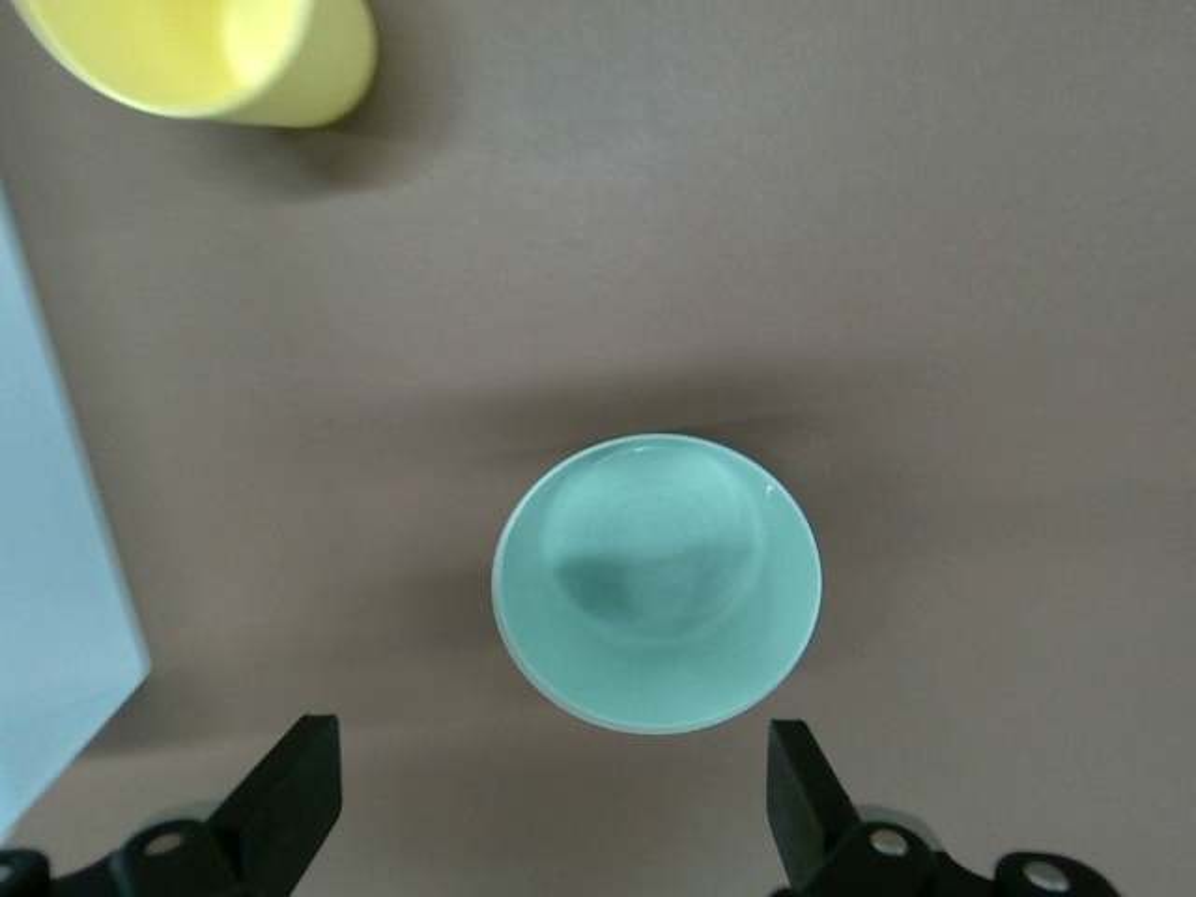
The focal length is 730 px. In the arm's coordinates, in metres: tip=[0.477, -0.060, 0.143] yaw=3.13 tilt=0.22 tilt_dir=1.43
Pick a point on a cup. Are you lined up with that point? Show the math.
Cup: pixel (288, 64)
Where the gripper would land: (589, 491)
Error right in the picture ≈ -0.081 m
Error up in the picture ≈ 0.155 m
Picture right, in the arm's axes = (cos(yaw), sin(yaw)) = (cos(3.13), sin(3.13)) = (-1.000, 0.012)
Picture up, in the arm's axes = (-sin(yaw), cos(yaw)) = (-0.012, -1.000)
Move = error right · picture right + error up · picture up = -0.081 · (-1.000, 0.012) + 0.155 · (-0.012, -1.000) = (0.079, -0.156) m
New position = tip + move = (0.477, -0.060) + (0.079, -0.156) = (0.556, -0.216) m
Length of the move = √(0.079² + (-0.156)²) = 0.175 m
Lined up (within 0.02 m)? 0.175 ≥ 0.02, so no
